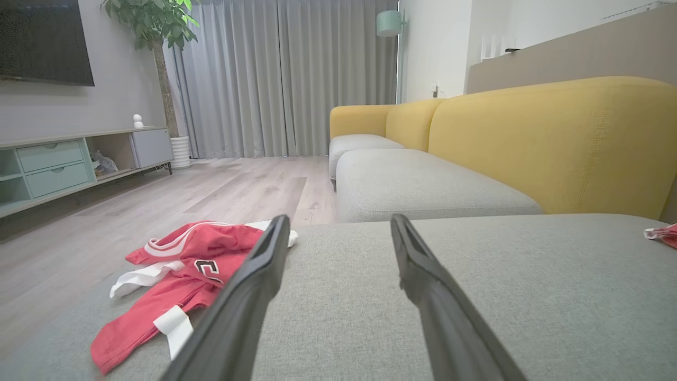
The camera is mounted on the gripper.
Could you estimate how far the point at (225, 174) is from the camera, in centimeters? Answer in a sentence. The camera is separated from the point at (225, 174) by 267.8 cm.
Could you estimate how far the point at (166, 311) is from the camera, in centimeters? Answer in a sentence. The camera is separated from the point at (166, 311) by 26.2 cm.
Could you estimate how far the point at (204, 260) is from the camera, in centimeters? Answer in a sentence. The camera is separated from the point at (204, 260) by 29.6 cm.
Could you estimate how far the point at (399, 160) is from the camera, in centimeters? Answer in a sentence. The camera is separated from the point at (399, 160) by 119.7 cm.
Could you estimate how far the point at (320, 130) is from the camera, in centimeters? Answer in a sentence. The camera is separated from the point at (320, 130) by 366.7 cm.
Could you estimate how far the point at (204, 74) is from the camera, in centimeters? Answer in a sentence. The camera is separated from the point at (204, 74) by 337.6 cm.
